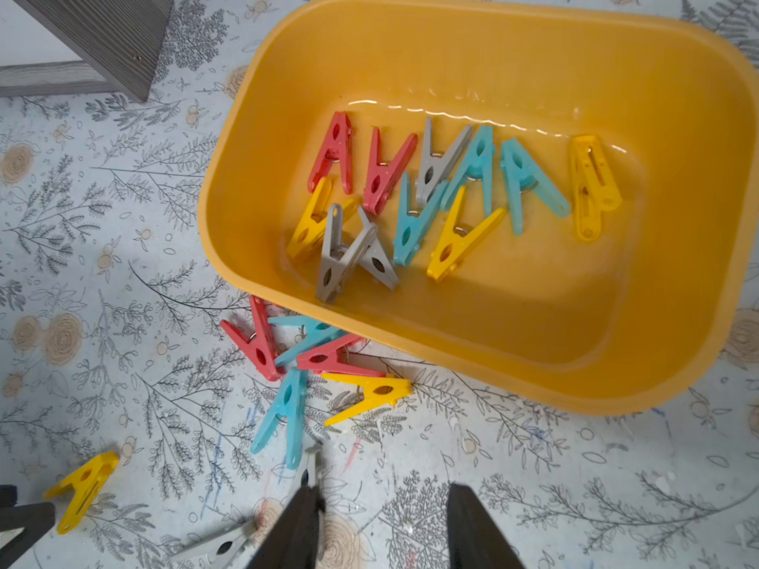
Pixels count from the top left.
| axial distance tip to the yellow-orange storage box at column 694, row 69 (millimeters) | 118 |
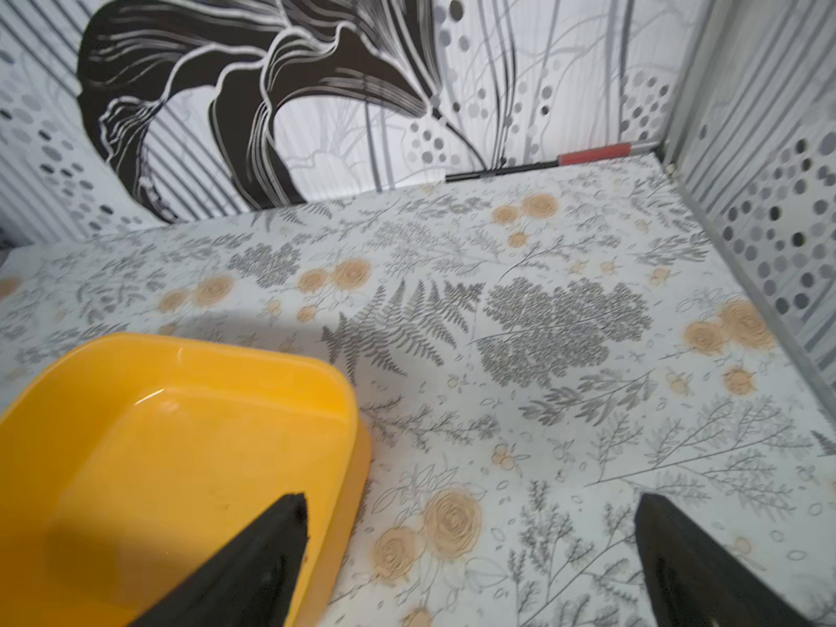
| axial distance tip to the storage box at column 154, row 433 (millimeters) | 149 |
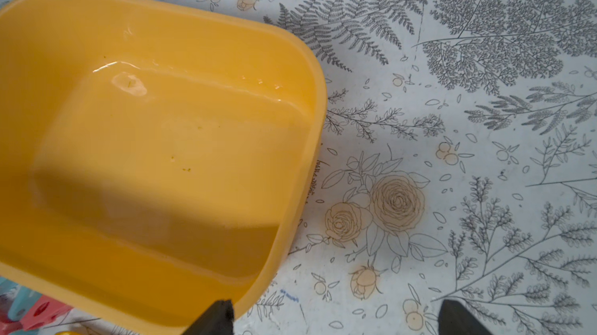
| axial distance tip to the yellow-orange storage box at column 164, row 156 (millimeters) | 131 |
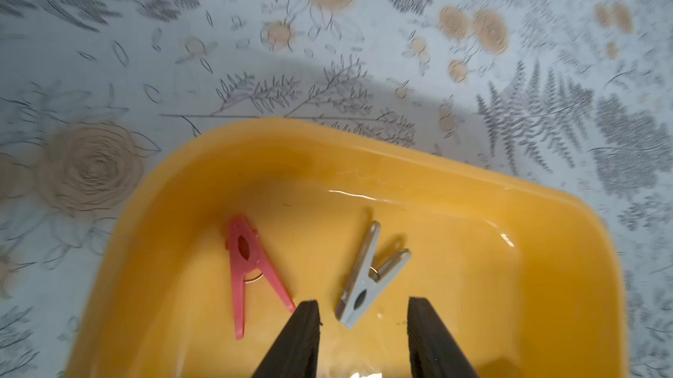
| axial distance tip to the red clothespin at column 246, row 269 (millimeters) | 35 |
